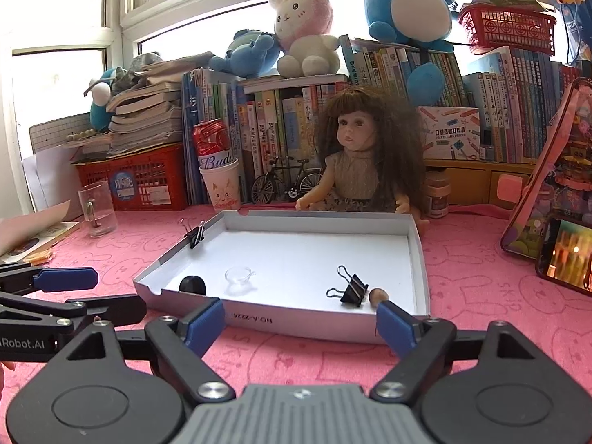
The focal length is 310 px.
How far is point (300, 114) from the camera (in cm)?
58.6
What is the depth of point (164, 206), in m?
0.659
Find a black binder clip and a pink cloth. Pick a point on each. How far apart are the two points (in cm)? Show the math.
Black binder clip: at (356, 291), depth ~ 30.6 cm
Pink cloth: at (478, 283), depth ~ 30.8 cm
Offset in the image plane ~ 14.9 cm
Depth offset = 30.8 - 30.6 = 0.2 cm
Total distance = sqrt(offset in the image plane**2 + depth offset**2) = sqrt(14.9**2 + 0.2**2) = 14.9 cm
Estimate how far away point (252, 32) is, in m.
0.601
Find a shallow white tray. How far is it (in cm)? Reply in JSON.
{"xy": [294, 252], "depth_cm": 41.5}
